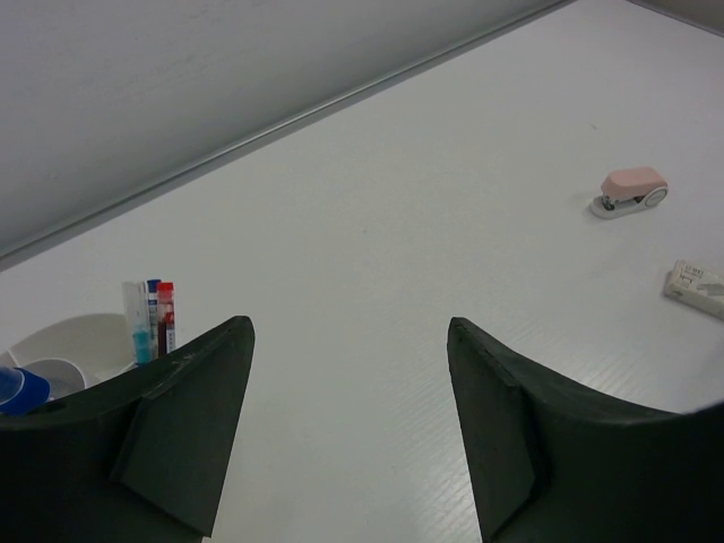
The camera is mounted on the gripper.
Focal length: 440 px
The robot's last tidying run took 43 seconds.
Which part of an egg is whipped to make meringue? The egg white
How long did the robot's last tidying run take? 43 seconds
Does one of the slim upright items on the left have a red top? Yes, one of them has a red top.
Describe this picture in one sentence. Two dark gripper fingers reach over a pale tabletop with a small pink and white stapler and a whitish block on the right, and a white container and slim pen-like items on the left.
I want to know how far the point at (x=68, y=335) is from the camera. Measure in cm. 28.4 centimeters
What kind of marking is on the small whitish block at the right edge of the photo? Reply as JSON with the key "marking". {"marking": "small printed text"}
